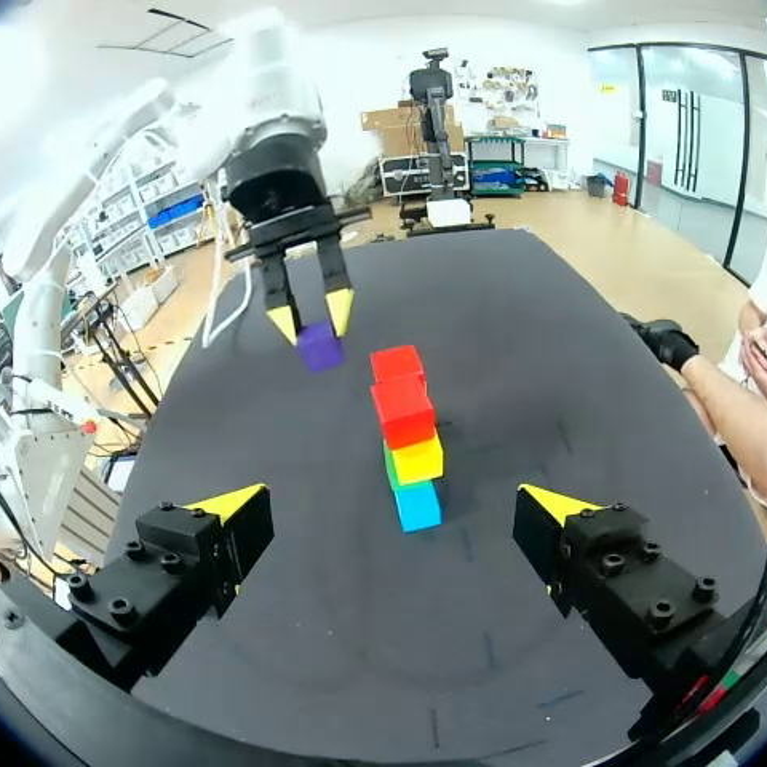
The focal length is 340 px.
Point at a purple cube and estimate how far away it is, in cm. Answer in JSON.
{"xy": [318, 344], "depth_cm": 26.0}
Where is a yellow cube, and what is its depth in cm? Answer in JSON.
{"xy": [417, 462], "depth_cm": 20.3}
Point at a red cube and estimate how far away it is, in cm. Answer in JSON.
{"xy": [403, 406], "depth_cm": 19.2}
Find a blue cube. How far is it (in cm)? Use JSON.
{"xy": [417, 502], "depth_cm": 23.7}
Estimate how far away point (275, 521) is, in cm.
26.2
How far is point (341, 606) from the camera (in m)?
0.20
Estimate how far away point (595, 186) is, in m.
3.66
